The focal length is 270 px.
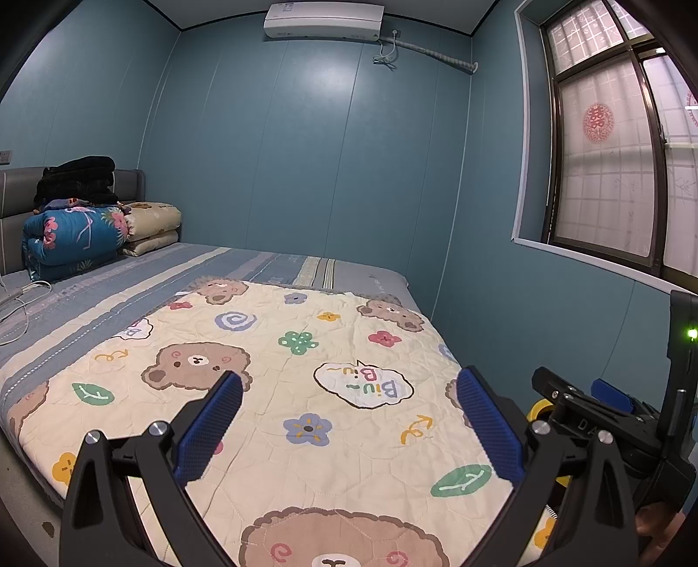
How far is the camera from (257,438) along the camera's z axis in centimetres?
34.0

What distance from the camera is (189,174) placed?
1.700 meters

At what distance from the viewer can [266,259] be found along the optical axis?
1.612 meters

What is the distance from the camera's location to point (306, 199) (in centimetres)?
177.0

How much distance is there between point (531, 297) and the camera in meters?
0.844

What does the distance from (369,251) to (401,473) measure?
5.437 ft

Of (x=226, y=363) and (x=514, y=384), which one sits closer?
(x=226, y=363)

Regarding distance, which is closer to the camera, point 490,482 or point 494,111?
point 490,482

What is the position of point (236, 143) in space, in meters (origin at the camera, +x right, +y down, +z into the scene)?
(-0.839, -1.147, 1.638)

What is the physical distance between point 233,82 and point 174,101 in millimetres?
601

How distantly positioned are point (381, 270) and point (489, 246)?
0.750 meters

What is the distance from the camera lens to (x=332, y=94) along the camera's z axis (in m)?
1.526

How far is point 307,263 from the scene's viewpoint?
65.20 inches

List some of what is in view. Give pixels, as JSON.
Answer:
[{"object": "white cable", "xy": [24, 306]}, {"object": "window", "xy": [610, 166]}]

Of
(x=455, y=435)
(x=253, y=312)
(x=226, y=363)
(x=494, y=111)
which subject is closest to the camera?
(x=455, y=435)

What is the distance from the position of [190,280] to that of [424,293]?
5.090 feet

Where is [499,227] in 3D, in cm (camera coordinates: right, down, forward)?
(73.8, -34.0, 113.7)

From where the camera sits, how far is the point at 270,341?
2.020 ft
